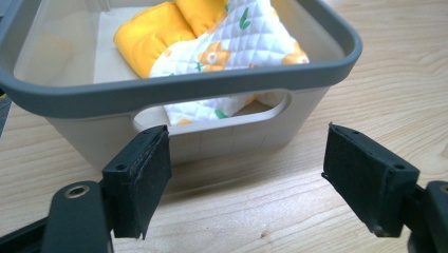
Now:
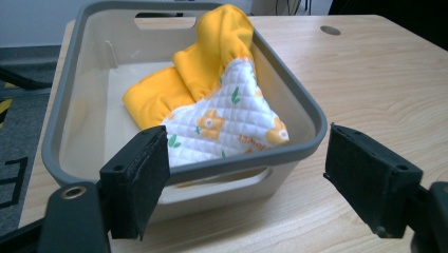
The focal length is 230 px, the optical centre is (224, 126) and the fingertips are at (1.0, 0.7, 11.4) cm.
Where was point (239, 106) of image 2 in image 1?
[249, 30]
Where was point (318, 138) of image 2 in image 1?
[351, 57]
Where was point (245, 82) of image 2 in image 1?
[257, 1]
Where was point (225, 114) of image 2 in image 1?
[232, 45]
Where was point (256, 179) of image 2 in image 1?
[270, 114]
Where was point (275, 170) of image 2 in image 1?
[294, 98]
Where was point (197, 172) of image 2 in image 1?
[193, 86]
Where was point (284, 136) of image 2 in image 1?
[305, 62]
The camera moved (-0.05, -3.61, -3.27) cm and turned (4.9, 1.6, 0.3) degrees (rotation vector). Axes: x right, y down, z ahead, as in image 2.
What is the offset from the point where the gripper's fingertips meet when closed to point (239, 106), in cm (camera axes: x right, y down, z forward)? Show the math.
Match in image 1: (249, 30)
Lens distortion: small
Corrected for the turn = (249, 30) rotated by (-4.9, -1.6, -0.3) degrees = (241, 52)
Disparity in y = 52 - 106 = -54 px
Pixels from centre = 52 - 126 = -74 px
Depth = (focal length * move down - pixels from centre * move ahead) / disparity = (230 * (-3.61) - (-74) * (-3.27)) / (-54) = (-830.3 - 241.98) / (-54) = -1072.28 / (-54) = 19.9 cm
Right of the camera = (x - centre x) * depth / focal length = (239 - 224) * 19.9 / 230 = 1.3 cm
Down from the camera = (y - centre y) * depth / focal length = (106 - 126) * 19.9 / 230 = -1.7 cm
From the fingertips = (right, down, depth) - fingertips = (1.3, -1.7, 19.9) - (1.0, 0.7, 11.4) = (0.3, -2.4, 8.5) cm
Between the fingers? no
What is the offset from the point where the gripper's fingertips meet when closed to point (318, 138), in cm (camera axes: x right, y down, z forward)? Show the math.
Match in image 1: (351, 57)
Lens distortion: small
Corrected for the turn = (351, 57) rotated by (-4.9, -1.6, -0.3) degrees = (340, 78)
Disparity in y = 78 - 138 = -60 px
Pixels from centre = 78 - 126 = -48 px
Depth = (focal length * move down - pixels from centre * move ahead) / disparity = (230 * (-3.61) - (-48) * (-3.27)) / (-60) = (-830.3 - 156.96) / (-60) = -987.26 / (-60) = 16.5 cm
Right of the camera = (x - centre x) * depth / focal length = (318 - 224) * 16.5 / 230 = 6.7 cm
Down from the camera = (y - centre y) * depth / focal length = (138 - 126) * 16.5 / 230 = 0.9 cm
From the fingertips = (right, down, depth) - fingertips = (6.7, 0.9, 16.5) - (1.0, 0.7, 11.4) = (5.7, 0.2, 5.1) cm
Between the fingers? no
